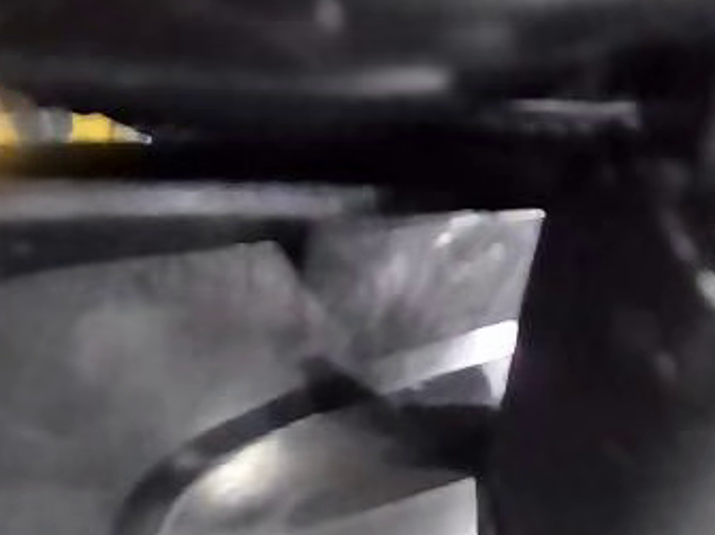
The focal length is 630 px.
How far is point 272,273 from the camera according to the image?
3.03 inches

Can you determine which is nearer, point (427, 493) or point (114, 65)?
point (114, 65)

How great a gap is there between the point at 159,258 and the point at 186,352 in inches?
0.50

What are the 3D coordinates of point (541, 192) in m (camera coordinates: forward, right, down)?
(0.067, 0.020, -0.008)

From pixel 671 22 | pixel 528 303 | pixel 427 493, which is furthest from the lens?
pixel 427 493

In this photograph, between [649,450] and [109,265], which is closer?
[649,450]

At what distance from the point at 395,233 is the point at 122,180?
0.032m

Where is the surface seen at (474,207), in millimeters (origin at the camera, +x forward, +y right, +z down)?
(69, 13, -6)

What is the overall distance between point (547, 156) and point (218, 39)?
0.111 ft

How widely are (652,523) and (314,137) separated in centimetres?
4.6

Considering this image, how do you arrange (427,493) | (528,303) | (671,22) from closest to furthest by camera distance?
(671,22) < (528,303) < (427,493)

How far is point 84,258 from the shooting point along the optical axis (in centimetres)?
6.6

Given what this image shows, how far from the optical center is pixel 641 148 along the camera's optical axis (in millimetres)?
53

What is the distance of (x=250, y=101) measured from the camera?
56mm

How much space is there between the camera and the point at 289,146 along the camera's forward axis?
0.215 feet

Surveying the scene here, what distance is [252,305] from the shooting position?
0.078 metres

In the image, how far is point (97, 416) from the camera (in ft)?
0.256

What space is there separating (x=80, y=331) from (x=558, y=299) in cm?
5.3

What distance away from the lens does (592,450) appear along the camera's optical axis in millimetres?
56

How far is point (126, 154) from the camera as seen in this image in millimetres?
65

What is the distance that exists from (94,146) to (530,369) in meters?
0.050

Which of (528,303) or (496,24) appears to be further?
(528,303)

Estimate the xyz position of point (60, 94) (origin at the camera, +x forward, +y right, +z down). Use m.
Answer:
(0.058, -0.026, -0.015)
